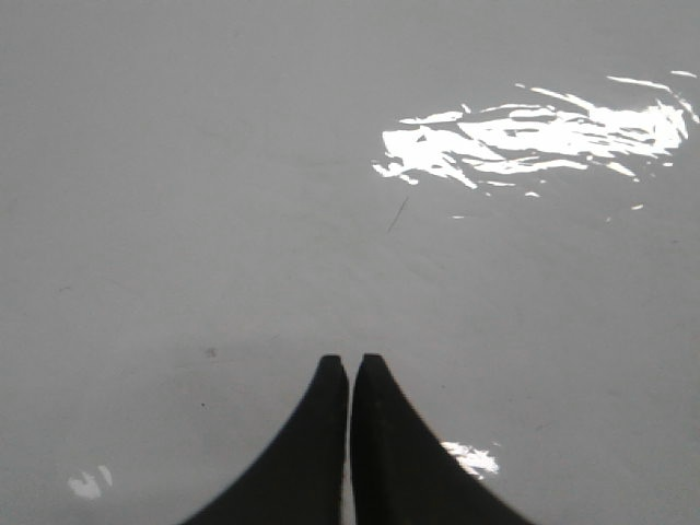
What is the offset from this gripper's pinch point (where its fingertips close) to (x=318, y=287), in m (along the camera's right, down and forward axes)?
(-0.011, -0.016, 0.077)

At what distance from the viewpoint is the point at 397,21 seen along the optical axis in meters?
0.228

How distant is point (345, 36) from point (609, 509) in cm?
19.5

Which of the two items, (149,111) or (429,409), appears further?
(149,111)

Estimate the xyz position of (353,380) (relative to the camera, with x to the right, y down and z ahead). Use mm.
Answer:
(1, 39, 151)

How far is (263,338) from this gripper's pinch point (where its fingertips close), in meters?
0.077

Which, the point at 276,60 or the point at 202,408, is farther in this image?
the point at 276,60

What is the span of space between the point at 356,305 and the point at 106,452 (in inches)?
3.73

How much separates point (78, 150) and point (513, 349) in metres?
0.178

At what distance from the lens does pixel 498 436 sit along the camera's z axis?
0.569ft

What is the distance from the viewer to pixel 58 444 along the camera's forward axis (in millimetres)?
180

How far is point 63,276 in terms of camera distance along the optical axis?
0.645 ft

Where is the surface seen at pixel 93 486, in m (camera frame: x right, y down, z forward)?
(-0.084, 0.080, 0.177)

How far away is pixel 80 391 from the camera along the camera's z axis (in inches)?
7.29

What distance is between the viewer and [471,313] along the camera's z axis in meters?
0.187

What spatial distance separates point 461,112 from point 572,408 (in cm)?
11.6

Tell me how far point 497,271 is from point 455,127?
0.061 m

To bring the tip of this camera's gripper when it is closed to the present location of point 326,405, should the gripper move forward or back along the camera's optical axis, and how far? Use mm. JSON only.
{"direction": "back", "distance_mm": 27}

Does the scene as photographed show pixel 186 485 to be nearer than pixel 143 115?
Yes

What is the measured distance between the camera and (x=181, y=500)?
173 millimetres

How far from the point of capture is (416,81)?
0.221 m

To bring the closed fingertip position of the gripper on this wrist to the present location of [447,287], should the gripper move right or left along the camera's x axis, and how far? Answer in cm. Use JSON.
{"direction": "right", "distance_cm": 3.5}

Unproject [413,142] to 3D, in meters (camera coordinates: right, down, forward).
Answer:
(0.025, -0.039, 0.212)

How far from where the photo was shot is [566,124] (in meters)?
0.214

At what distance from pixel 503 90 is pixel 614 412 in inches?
4.97
